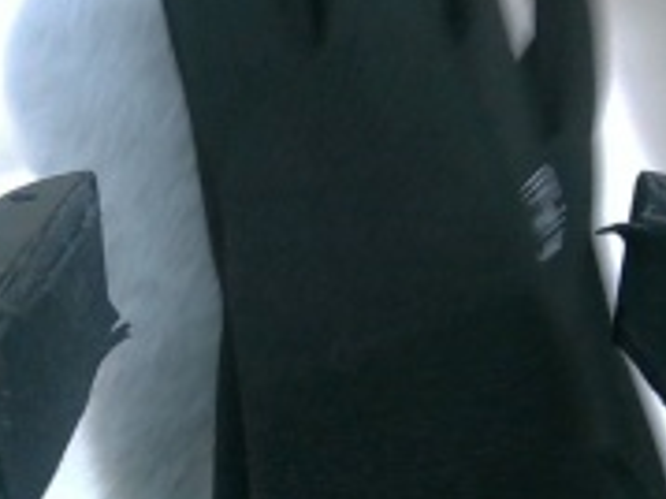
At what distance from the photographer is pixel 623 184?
0.23 m

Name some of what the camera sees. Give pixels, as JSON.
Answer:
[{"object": "grey mitten", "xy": [83, 57]}]

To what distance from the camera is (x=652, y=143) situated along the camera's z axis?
0.24 meters

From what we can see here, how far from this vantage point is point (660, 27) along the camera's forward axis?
24.9 cm

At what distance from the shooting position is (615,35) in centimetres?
24.6

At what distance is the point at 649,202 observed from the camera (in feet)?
0.33
